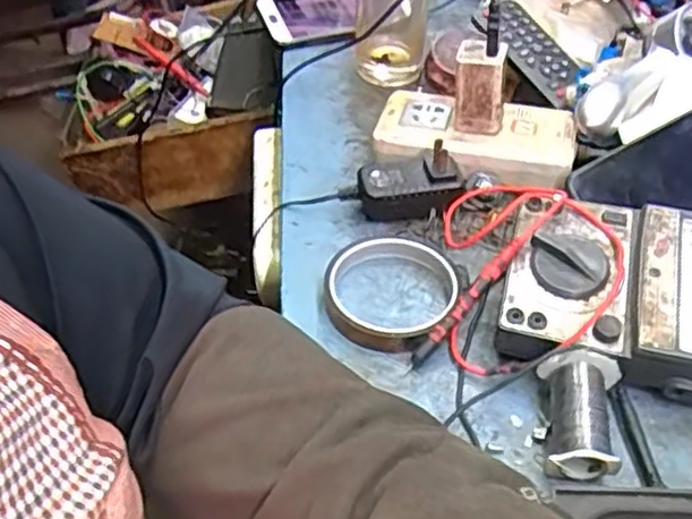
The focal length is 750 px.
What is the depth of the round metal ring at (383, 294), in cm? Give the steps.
Opposite edges: (323, 294), (459, 294)
True size ≈ 8.8 cm
Size in the image = 459 − 323 = 136 px
Distance = focal length × true size ÷ size in the image = 750 × 8.8 ÷ 136 = 48.5 cm
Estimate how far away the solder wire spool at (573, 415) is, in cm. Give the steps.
Opposite edges: (575, 349), (582, 482)
True size ≈ 7.3 cm
Size in the image = √((582 − 575)² + (482 − 349)²) = 133 px
Distance = focal length × true size ÷ size in the image = 750 × 7.3 ÷ 133 = 41.2 cm
